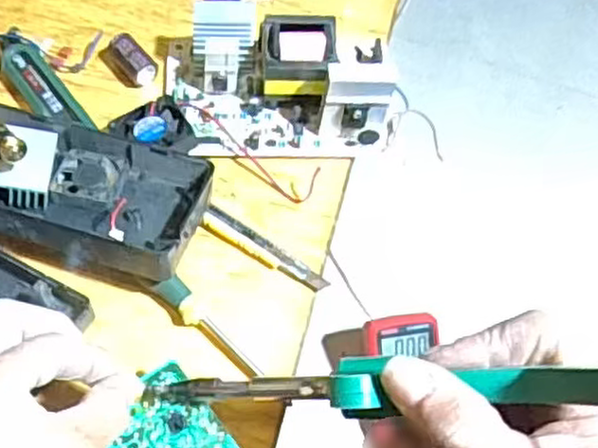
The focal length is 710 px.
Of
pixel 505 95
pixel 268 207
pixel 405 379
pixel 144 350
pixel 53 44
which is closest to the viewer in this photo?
pixel 405 379

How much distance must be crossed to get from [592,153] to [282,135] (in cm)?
91.8

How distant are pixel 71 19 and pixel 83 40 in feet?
0.090

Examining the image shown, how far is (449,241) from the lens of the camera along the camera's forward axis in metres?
1.182

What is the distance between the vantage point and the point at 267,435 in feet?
1.285

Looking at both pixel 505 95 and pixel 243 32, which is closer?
pixel 243 32

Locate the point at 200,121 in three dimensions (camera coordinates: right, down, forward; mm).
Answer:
(-68, -71, 492)

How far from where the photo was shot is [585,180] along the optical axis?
49.52 inches

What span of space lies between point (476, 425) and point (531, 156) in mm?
1091

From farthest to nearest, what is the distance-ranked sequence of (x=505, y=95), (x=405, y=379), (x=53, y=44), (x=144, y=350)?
(x=505, y=95)
(x=53, y=44)
(x=144, y=350)
(x=405, y=379)

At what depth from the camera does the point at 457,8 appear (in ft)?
4.487

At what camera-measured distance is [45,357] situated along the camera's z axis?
1.029 feet

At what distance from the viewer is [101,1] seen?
0.565m

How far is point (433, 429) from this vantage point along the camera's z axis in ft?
0.871

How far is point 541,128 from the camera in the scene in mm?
1284

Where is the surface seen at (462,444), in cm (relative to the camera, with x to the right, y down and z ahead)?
(5.9, 8.0, 26.1)

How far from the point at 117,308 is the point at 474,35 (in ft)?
3.549

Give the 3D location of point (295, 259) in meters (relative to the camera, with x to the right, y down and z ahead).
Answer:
(-0.003, 0.022, 0.444)

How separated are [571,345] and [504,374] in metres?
0.894

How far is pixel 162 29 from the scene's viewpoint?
550 mm

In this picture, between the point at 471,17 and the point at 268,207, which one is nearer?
the point at 268,207

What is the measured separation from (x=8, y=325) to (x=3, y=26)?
0.297 m

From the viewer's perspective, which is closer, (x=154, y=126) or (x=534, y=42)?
(x=154, y=126)
